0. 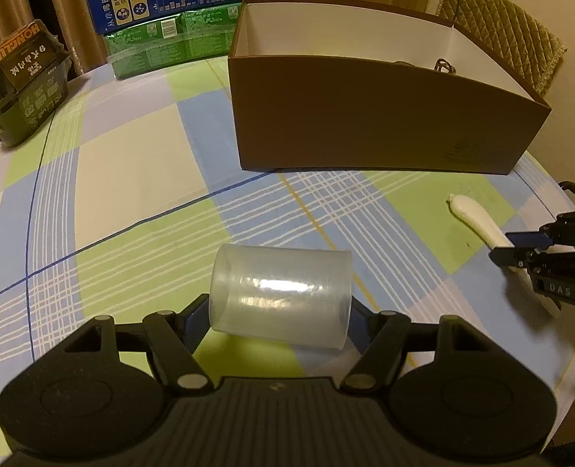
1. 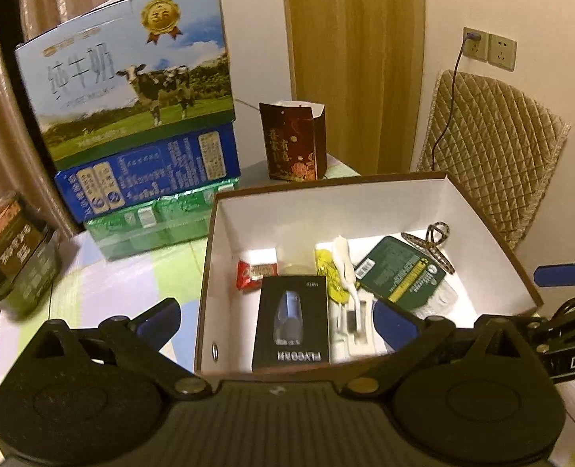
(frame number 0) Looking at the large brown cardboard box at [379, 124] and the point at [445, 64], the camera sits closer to the large brown cardboard box at [379, 124].
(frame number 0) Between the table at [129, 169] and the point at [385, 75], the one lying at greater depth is the table at [129, 169].
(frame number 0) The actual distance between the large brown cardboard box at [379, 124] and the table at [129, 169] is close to twenty-six centimetres.
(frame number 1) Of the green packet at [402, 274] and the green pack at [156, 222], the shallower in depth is the green packet.
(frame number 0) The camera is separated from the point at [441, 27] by thirty-three centimetres.
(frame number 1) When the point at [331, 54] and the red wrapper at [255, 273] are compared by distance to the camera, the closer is the red wrapper at [255, 273].
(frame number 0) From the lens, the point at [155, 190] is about twenty-six centimetres away.
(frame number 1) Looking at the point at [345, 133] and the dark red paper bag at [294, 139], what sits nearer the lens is the dark red paper bag at [294, 139].
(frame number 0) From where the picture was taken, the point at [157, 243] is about twenty-three centimetres away.
